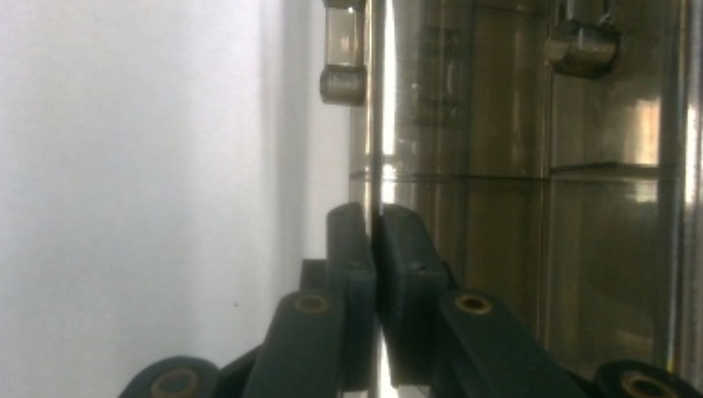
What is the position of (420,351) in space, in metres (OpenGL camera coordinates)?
(0.012, -0.028, -0.075)

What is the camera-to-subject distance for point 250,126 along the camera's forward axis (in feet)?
0.513

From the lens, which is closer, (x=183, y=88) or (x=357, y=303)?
(x=357, y=303)

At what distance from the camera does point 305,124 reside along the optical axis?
0.161 m

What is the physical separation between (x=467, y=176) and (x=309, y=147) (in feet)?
0.213

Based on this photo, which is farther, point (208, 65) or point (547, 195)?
point (547, 195)

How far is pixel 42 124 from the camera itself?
139mm

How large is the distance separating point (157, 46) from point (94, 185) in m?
0.055

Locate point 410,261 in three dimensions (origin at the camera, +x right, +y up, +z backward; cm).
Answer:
(1.1, -1.2, -7.7)

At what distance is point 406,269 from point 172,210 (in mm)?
107

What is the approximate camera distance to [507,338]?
0.062m

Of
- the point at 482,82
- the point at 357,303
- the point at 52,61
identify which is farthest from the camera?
the point at 482,82

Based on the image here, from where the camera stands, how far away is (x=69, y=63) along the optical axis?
141 millimetres

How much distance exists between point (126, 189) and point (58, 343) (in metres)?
0.060

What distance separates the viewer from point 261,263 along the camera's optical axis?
158mm

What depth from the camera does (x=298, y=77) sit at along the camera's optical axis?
160 millimetres

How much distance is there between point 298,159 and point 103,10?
8.6cm

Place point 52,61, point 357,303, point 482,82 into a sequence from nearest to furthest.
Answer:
point 357,303 < point 52,61 < point 482,82

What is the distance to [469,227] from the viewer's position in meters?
0.171

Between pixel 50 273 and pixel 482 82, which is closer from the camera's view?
pixel 50 273

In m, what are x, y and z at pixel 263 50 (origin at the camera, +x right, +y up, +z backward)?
(-0.033, 0.056, -0.157)

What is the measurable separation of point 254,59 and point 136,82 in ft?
0.142

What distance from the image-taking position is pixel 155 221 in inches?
5.84
